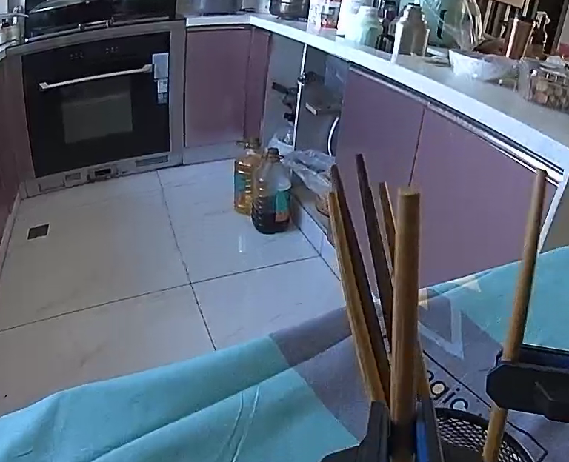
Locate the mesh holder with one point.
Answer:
(516, 457)

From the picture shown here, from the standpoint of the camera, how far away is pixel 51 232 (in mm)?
1902

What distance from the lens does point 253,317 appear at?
4.778 ft

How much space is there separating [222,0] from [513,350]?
2.38 meters

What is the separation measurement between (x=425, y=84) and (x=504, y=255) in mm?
425

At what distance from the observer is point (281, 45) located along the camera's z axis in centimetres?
193.4

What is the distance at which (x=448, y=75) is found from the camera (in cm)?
100.5

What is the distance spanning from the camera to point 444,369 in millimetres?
338

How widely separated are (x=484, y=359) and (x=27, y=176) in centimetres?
238.9

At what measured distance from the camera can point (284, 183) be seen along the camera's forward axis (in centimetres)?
185.2

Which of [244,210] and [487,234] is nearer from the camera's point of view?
[487,234]

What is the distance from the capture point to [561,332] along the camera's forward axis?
1.221ft

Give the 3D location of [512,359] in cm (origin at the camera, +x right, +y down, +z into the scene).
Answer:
(8.6, 4.8, 15.2)

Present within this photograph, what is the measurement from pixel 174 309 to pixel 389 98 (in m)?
0.94

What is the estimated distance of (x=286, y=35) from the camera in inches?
67.19

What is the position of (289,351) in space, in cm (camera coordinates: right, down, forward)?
(0.2, 9.2, 34.4)

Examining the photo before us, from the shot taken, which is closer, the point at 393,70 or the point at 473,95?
the point at 473,95

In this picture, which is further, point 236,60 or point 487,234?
point 236,60
